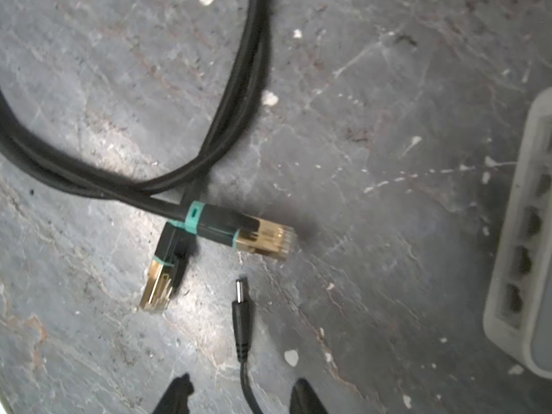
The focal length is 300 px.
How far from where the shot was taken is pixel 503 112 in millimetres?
137

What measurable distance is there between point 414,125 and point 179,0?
0.12 metres

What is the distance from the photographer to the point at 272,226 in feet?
0.38

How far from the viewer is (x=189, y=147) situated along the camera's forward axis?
0.453 ft

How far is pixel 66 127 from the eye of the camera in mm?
138

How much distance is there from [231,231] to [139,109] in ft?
0.24

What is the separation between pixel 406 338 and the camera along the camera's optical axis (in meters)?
0.14

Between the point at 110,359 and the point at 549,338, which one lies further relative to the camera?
the point at 110,359

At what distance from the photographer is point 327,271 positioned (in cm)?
14.1

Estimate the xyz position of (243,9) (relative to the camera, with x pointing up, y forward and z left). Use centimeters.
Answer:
(8.1, 13.5, 1.5)

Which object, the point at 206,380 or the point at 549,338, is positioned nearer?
the point at 549,338

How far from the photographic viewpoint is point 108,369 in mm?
144

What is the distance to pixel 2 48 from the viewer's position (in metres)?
0.14

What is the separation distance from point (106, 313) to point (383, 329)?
0.441 feet

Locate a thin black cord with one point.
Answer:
(254, 404)

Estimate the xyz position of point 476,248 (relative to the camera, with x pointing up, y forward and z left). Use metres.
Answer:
(-0.017, 0.140, -0.085)

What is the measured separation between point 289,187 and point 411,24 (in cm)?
8.0
